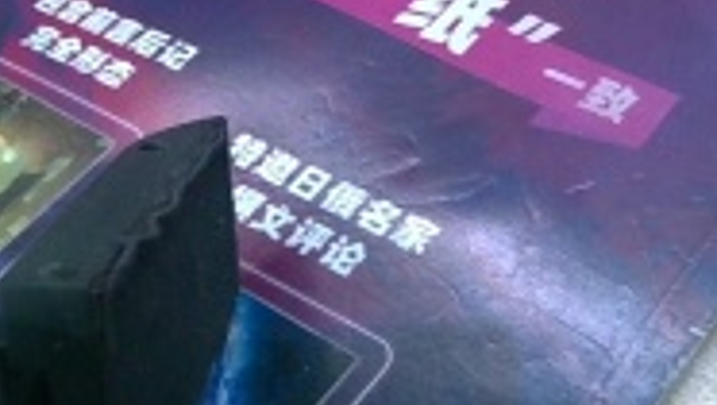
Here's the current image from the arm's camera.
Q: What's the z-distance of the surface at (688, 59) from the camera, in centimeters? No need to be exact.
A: 11
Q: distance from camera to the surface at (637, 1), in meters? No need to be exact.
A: 0.11
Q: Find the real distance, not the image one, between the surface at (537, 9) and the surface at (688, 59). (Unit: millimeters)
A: 22
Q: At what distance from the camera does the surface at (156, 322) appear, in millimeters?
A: 70
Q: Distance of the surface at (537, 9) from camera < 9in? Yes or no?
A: yes
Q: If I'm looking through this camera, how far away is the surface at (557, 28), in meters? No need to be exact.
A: 0.11
